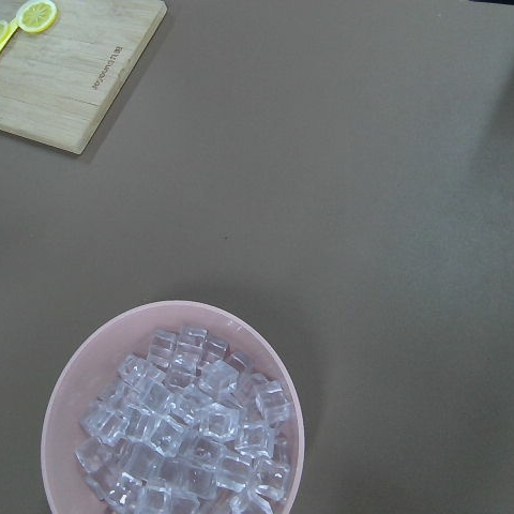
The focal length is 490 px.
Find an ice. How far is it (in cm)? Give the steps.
Location: (217, 418)
Edge pixels: (201, 416), (237, 429)
Size in pixels = √((237 − 201)² + (429 − 416)²) = 38 px
Real size ≈ 2.9 cm
Depth = focal length × real size / size in pixels = 490 × 2.9 / 38 = 37.4 cm
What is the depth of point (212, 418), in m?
0.382
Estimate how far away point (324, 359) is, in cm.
43.6
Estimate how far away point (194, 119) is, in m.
0.585
